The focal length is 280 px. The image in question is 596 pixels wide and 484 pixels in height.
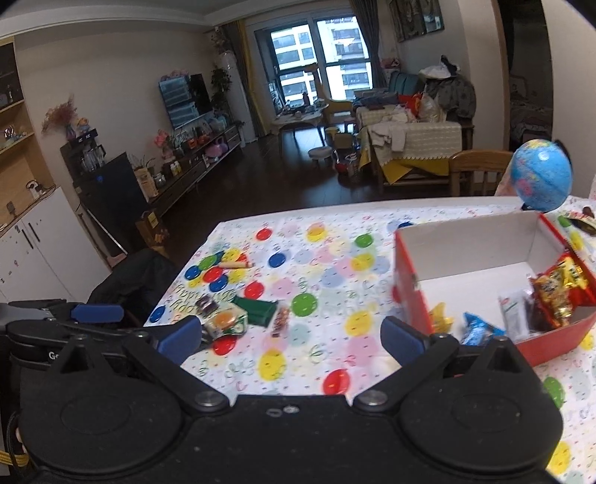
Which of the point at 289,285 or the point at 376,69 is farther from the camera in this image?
the point at 376,69

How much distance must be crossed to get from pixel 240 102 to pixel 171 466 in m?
4.997

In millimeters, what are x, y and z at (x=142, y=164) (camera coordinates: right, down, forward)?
(-1651, -988, 2625)

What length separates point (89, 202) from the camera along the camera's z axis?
1.883 meters

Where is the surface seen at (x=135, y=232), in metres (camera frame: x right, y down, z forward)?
(-1.391, -0.186, 2.177)

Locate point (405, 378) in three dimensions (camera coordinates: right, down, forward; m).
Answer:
(0.030, 0.033, 0.063)

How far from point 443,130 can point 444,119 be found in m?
0.153

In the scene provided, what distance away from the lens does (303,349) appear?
382mm

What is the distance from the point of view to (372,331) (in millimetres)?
376

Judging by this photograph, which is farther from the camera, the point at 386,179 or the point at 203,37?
the point at 203,37

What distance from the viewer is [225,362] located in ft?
1.279

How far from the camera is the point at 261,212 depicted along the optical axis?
238.8 cm

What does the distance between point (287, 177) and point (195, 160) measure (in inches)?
48.66

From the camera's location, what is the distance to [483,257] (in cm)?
38.8

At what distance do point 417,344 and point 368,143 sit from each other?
2153mm

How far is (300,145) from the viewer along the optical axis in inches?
147.63

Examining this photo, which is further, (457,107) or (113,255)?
(113,255)

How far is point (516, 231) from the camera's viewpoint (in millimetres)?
351

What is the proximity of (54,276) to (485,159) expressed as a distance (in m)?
2.389

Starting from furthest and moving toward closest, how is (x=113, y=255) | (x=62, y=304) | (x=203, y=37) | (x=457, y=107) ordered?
(x=203, y=37), (x=113, y=255), (x=457, y=107), (x=62, y=304)

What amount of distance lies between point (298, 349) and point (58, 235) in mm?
1917

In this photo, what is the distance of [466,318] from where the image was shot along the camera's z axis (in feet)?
1.025

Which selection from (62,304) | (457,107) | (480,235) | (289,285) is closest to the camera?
(62,304)
